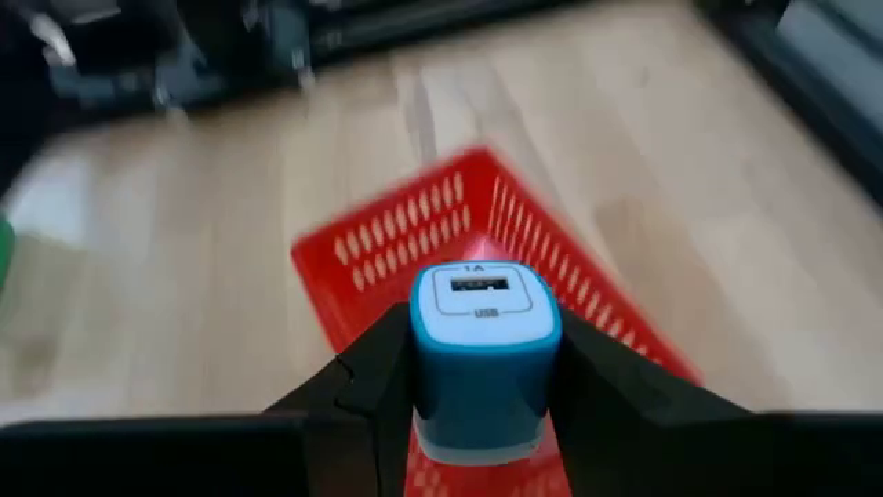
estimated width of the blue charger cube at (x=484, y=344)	2.5 cm
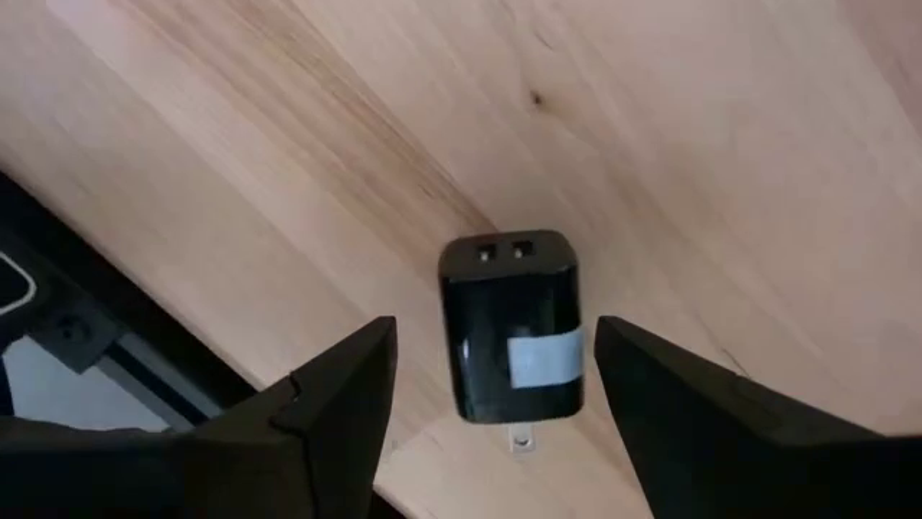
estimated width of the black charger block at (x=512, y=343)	3.0 cm
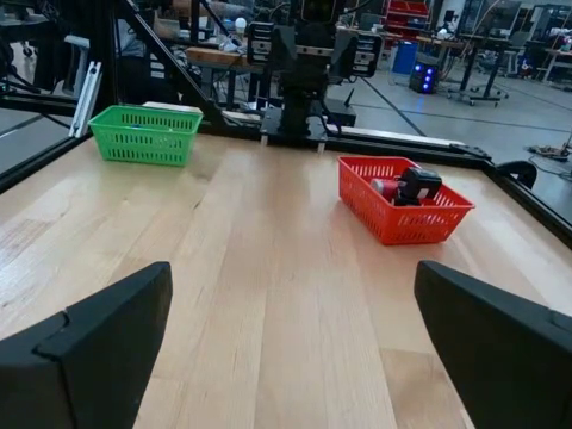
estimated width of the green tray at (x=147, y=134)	15.2 cm
